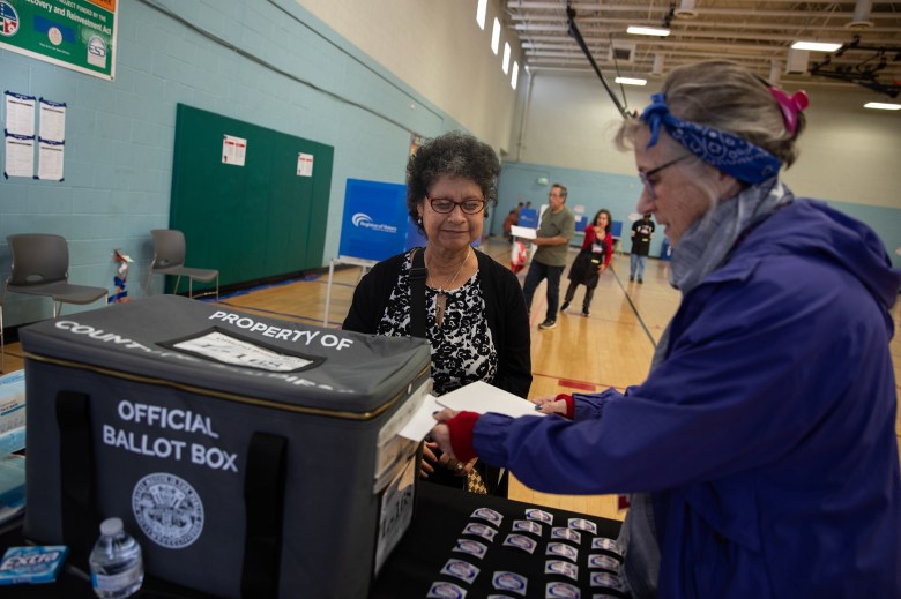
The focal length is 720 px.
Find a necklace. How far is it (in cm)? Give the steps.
Position in the image: (444, 291)
Edges: (436, 322), (469, 246)
Size in the image = √((469 − 436)² + (322 − 246)²) = 83 px
Physical size ≈ 20.3 cm
Depth = focal length × physical size / size in the image = 720 × 20.3 / 83 = 176.1 cm
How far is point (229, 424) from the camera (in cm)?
93.9
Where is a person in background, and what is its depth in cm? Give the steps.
Position in the image: (454, 287)
Edges: (440, 139), (464, 481)
Size in the image = √((464 − 440)² + (481 − 139)²) = 343 px
Physical size ≈ 84.9 cm
Depth = focal length × physical size / size in the image = 720 × 84.9 / 343 = 178.2 cm
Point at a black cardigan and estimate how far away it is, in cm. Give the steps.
Position in the image: (497, 314)
Edges: (358, 284), (529, 337)
Size in the image = √((529 − 358)² + (337 − 284)²) = 179 px
Physical size ≈ 44.8 cm
Depth = focal length × physical size / size in the image = 720 × 44.8 / 179 = 180.2 cm
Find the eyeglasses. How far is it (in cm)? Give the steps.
Position in the image: (451, 204)
Edges: (429, 204), (484, 206)
Size in the image = √((484 − 429)² + (206 − 204)²) = 55 px
Physical size ≈ 13.7 cm
Depth = focal length × physical size / size in the image = 720 × 13.7 / 55 = 179.3 cm
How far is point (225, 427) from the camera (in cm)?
94.1
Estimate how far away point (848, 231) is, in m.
0.947
